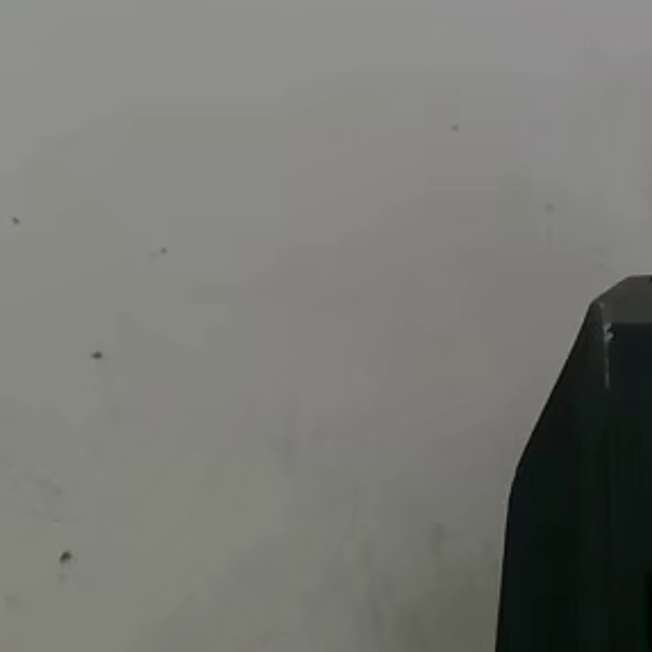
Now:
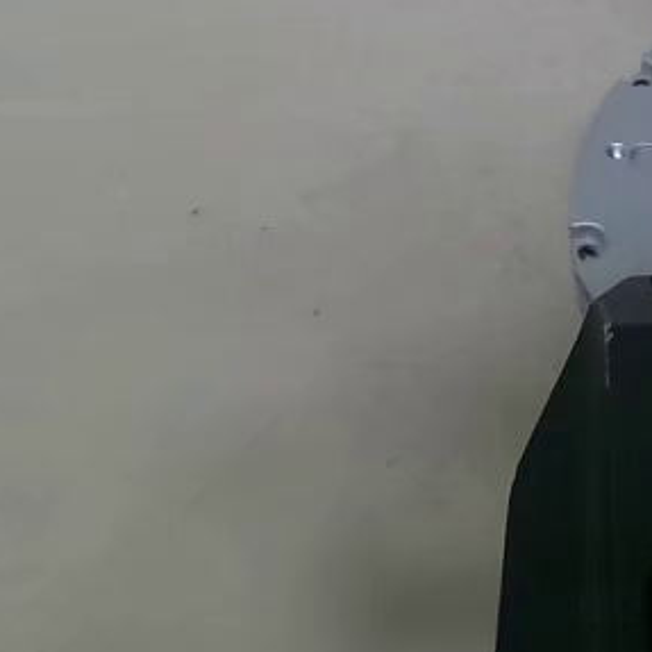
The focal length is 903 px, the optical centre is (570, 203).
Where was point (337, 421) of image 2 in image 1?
[568, 264]
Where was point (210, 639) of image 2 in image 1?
[478, 385]
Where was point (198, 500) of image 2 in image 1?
[469, 301]
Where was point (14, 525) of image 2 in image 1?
[337, 301]
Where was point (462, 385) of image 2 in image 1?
out of view
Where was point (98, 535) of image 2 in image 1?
[398, 313]
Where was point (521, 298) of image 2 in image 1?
out of view
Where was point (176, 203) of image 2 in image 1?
[448, 107]
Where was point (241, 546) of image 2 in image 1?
[500, 333]
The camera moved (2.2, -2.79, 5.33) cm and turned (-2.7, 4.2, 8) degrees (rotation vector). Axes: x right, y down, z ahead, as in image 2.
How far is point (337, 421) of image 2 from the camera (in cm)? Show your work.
Match in image 1: (568, 264)
Lens distortion: small
Without the rotation = (568, 264) rotated by (2.7, -4.2, -8) degrees = (508, 226)
Shift in y = 226 − 421 = -195 px
Pixels from centre = 226 − 203 = 23 px
Depth = (focal length × move down − pixels from centre × move ahead) ÷ shift = (903 × (-2.79) − 23 × 5.33) ÷ (-195) = (-2519.37 − 122.59) ÷ (-195) = -2641.96 ÷ (-195) = 13.5 cm
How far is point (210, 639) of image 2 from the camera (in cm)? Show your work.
Match in image 1: (478, 385)
Lens distortion: too large to triangulate
Depth ≈ 11.7 cm
